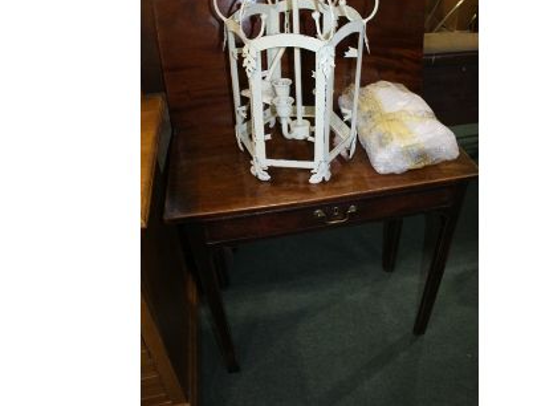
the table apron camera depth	1.59 m
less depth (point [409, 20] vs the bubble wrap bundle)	the bubble wrap bundle
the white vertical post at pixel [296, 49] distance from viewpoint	1.49 m
